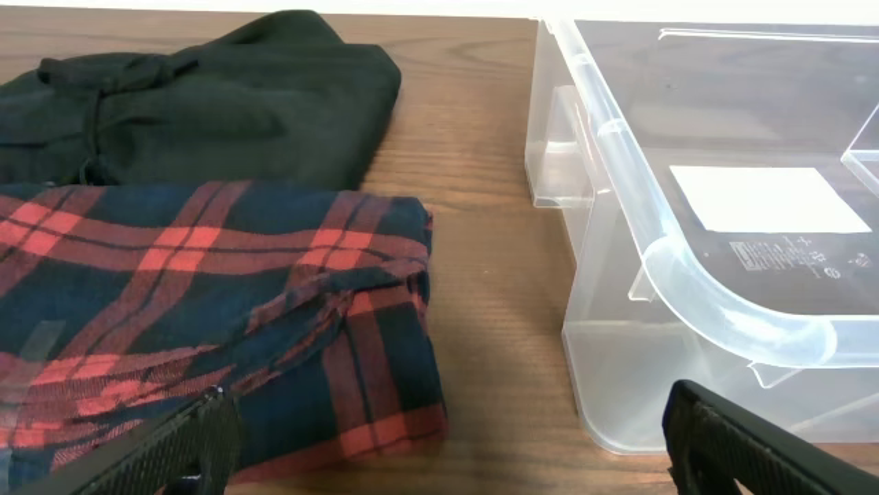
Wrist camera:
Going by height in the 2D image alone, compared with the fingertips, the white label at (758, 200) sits higher.
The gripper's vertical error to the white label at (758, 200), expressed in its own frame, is 4.3 cm down.
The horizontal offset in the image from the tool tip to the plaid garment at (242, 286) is 9.3 cm left.
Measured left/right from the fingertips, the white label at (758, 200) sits 24.1 cm right.
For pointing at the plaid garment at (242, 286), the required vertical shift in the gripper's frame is down.
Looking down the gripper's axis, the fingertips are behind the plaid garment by 10.8 cm.
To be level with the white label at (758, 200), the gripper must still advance 24.8 cm.
